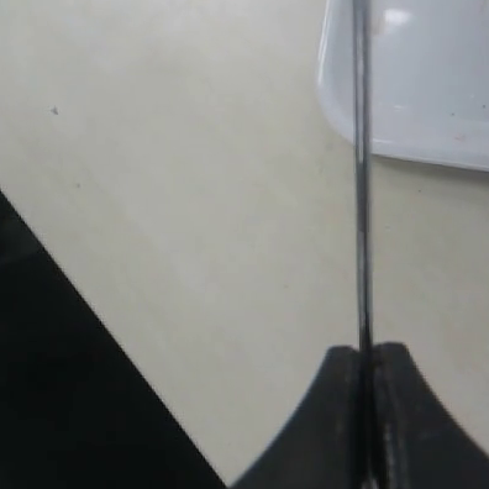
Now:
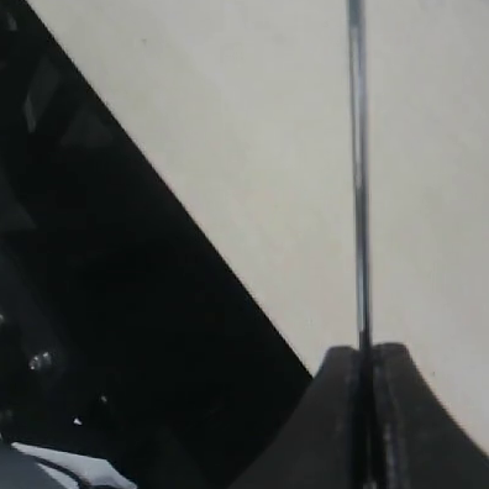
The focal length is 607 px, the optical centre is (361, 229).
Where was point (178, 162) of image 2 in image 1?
[106, 296]
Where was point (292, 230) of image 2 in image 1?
[210, 359]
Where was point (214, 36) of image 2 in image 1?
[141, 186]
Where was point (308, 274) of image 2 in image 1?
[225, 400]
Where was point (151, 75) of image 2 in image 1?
[82, 217]
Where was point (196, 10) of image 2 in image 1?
[126, 162]
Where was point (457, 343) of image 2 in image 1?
hidden
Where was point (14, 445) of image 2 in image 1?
out of view
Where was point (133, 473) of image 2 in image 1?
out of view
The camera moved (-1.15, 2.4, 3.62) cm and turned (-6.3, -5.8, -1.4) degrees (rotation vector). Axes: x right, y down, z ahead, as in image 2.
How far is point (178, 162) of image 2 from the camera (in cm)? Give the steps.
In image 1: (106, 296)
Lens distortion: small
With the camera's turn undone = (106, 296) rotated by (6.3, 5.8, 1.4) degrees = (176, 222)
Disparity in y = 222 − 162 = 60 px
Pixels from centre = 222 − 229 = -7 px
Depth = (focal length × move down − pixels from centre × move ahead) ÷ disparity = (607 × 2.4 − (-7) × 3.62) ÷ 60 = (1456.8 − (-25.34)) ÷ 60 = 1482.14 ÷ 60 = 24.7 cm
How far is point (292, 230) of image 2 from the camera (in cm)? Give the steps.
In image 1: (210, 359)
Lens distortion: small
With the camera's turn undone = (210, 359) rotated by (6.3, 5.8, 1.4) degrees = (274, 286)
Disparity in y = 286 − 230 = 56 px
Pixels from centre = 286 − 229 = 57 px
Depth = (focal length × move down − pixels from centre × move ahead) ÷ disparity = (607 × 2.4 − 57 × 3.62) ÷ 56 = (1456.8 − 206.34) ÷ 56 = 1250.46 ÷ 56 = 22.3 cm
